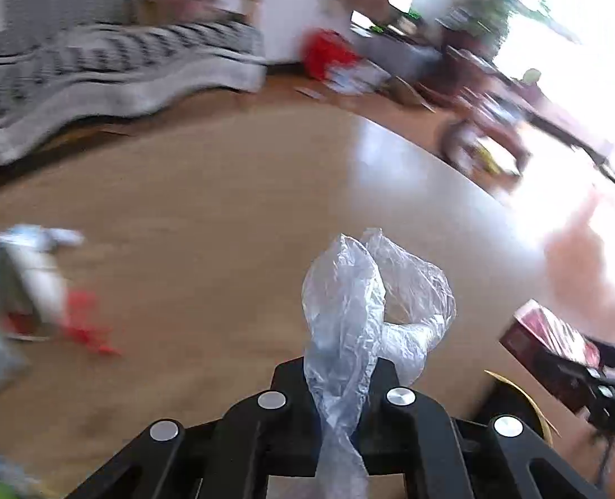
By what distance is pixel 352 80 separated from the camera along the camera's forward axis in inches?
84.35

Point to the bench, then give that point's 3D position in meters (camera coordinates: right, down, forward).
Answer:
[194, 197], at (-0.129, -0.058, 0.375)

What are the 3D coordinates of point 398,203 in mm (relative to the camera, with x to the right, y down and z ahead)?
(115, -60, 425)

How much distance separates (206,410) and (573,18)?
11.067 ft

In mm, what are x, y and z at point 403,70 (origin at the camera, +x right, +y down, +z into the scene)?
(692, -1323, 2213)

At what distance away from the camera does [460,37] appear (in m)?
1.859

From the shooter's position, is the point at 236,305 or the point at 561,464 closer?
the point at 561,464

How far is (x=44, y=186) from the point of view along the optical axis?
0.352m

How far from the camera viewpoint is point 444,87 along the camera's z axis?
2.149 metres

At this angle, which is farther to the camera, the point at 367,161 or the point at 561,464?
the point at 367,161

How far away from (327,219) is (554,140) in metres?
3.157

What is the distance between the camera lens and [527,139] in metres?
2.178

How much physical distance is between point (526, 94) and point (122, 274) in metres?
1.902

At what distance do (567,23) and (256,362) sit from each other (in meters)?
3.312

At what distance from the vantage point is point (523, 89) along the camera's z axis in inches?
54.54

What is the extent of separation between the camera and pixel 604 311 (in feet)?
3.164

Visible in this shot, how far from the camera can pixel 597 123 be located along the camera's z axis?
2.091 metres

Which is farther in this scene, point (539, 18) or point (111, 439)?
point (539, 18)
